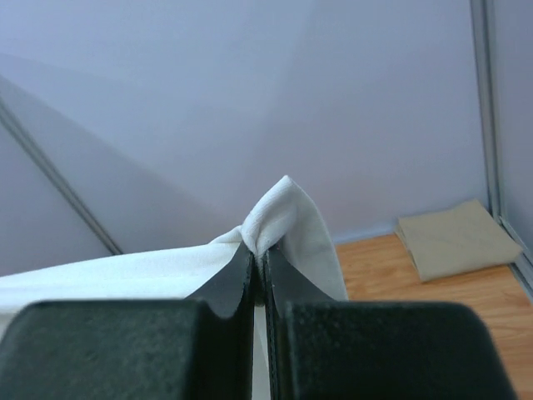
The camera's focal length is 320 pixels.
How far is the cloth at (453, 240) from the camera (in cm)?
71.0
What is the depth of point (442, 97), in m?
0.719
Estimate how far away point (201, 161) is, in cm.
91.3
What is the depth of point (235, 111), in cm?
81.5
